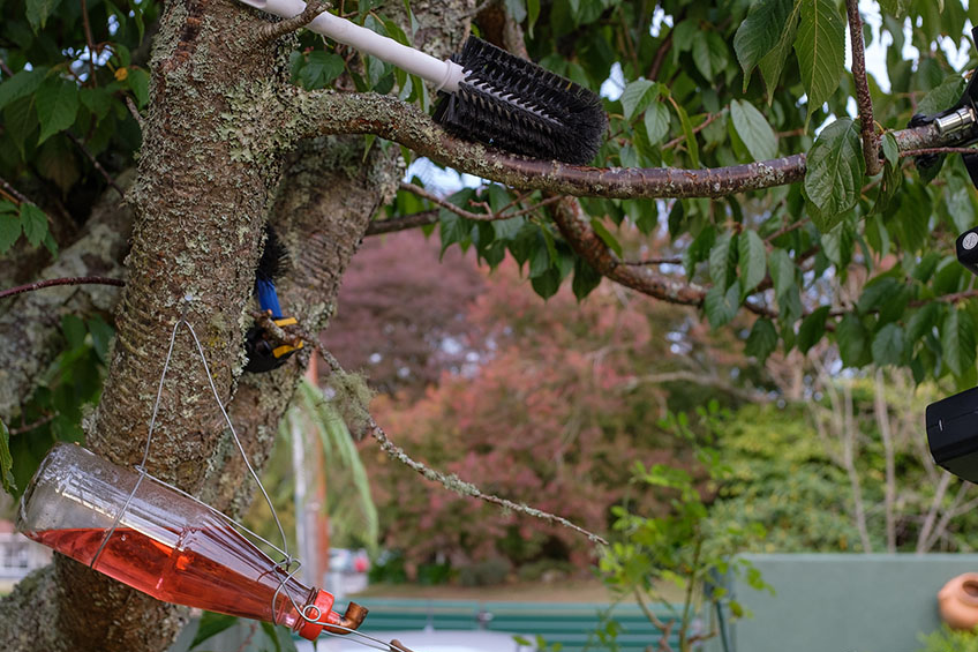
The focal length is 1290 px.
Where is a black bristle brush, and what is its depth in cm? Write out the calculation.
Pixel: (523, 107)
Edges: (458, 84), (601, 137)
Span in the image = sqrt((601 - 458)^2 + (137 - 84)^2) = 153 px
Physical span ≈ 11.1 cm
Depth = focal length * physical span / span in the image = 1290 * 11.1 / 153 = 93.6 cm
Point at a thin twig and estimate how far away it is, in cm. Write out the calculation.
Pixel: (406, 458)
Edges: (254, 316), (603, 545)
Span in the image = sqrt((603 - 254)^2 + (545 - 316)^2) = 417 px
Physical span ≈ 31.1 cm
Depth = focal length * physical span / span in the image = 1290 * 31.1 / 417 = 96.2 cm
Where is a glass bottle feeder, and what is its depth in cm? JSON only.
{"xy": [173, 547], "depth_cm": 87.0}
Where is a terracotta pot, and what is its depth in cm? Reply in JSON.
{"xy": [968, 600], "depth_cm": 349.0}
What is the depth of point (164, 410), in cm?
93.3
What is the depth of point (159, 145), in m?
0.894
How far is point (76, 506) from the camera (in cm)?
86.6
